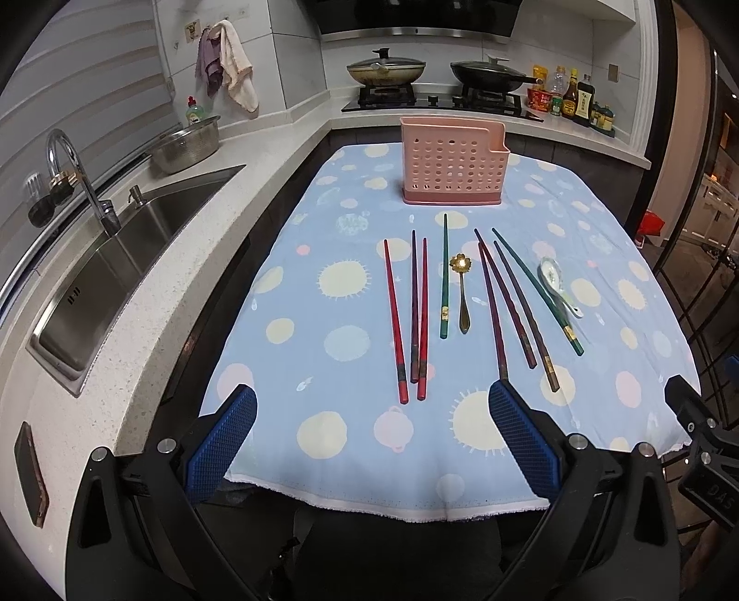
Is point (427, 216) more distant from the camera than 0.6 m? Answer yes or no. No
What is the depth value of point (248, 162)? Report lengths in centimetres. 56.3 cm from the camera.
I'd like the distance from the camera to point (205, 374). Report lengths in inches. 12.0 in.
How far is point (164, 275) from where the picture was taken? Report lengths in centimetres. Around 30.6 cm.
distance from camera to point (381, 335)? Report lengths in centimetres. The depth is 29.9 cm.
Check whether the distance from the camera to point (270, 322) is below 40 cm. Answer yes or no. Yes
